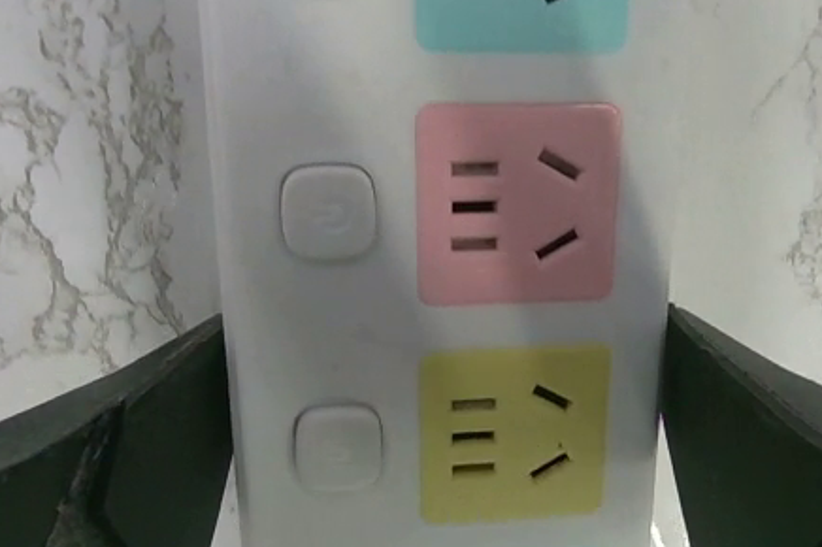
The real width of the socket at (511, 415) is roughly 3.2 cm.
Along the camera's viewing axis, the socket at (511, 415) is 12.7 cm out.
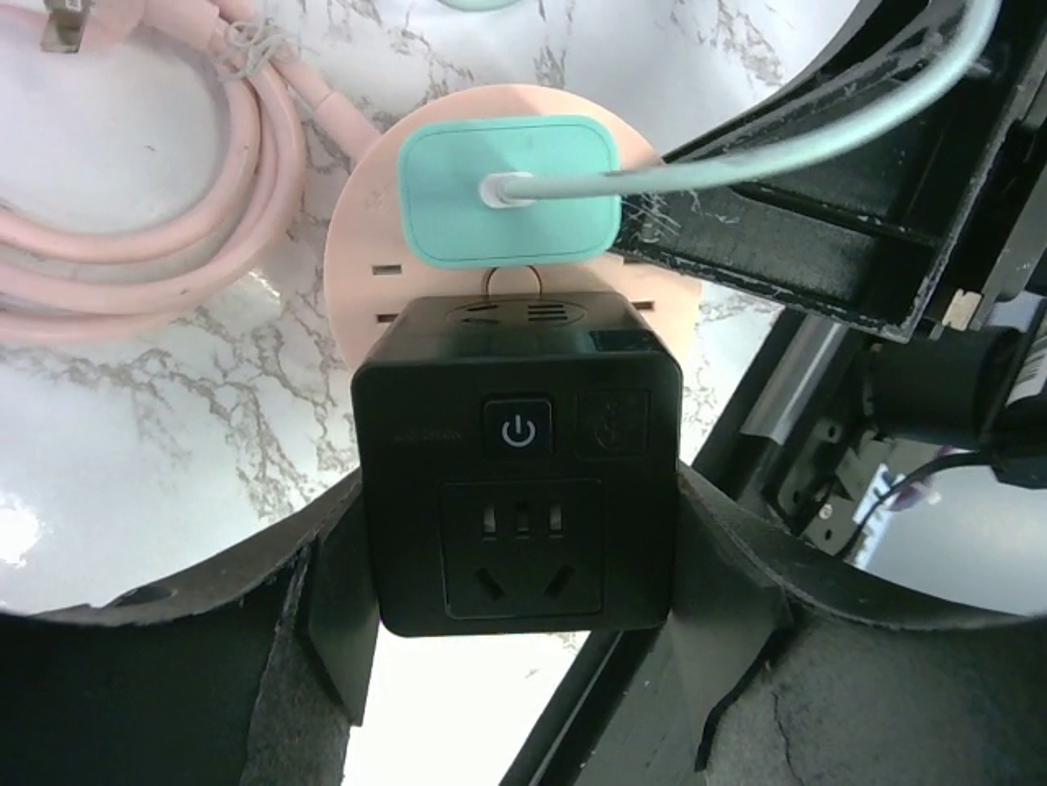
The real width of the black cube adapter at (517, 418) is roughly 5.6 cm.
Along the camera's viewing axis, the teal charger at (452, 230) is 13.9 cm out.
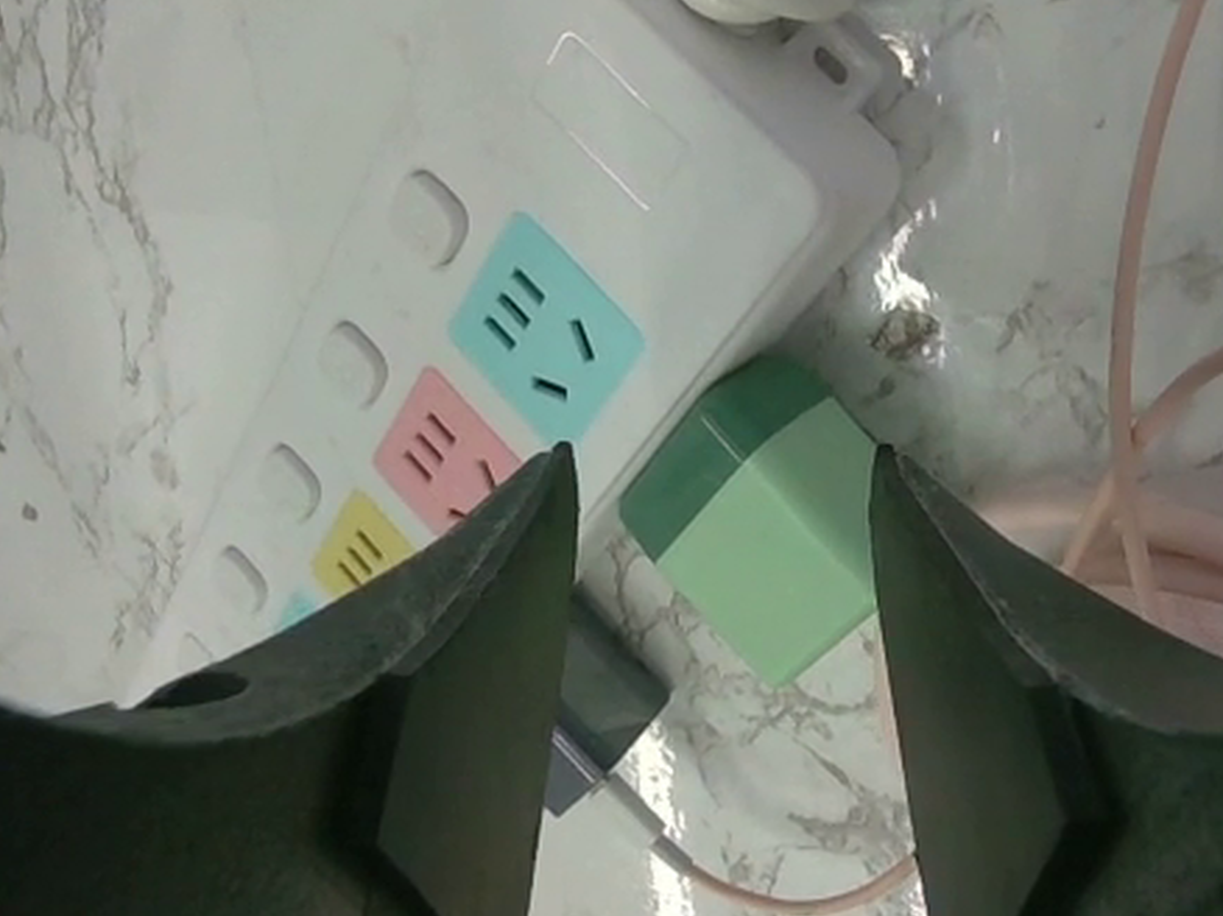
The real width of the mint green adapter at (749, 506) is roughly 4.4 cm.
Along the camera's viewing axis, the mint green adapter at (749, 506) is 18.2 cm out.
